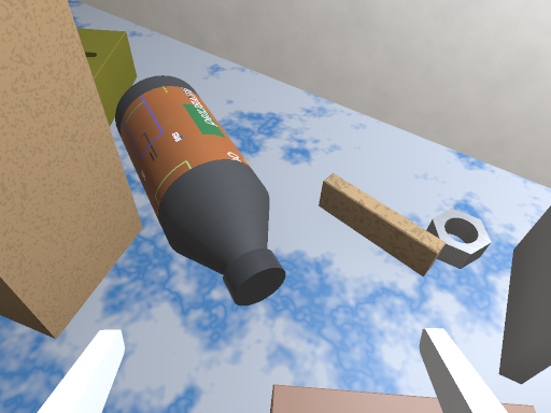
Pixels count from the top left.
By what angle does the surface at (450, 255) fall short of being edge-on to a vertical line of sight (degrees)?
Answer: 0
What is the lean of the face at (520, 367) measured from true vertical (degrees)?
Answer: 0
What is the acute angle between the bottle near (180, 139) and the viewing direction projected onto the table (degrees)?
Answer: 31
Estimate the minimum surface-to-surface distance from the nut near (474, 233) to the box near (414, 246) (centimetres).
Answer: 0.7
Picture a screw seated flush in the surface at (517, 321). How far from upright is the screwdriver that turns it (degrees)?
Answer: 90
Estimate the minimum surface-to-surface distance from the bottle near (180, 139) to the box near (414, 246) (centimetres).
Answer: 4.4
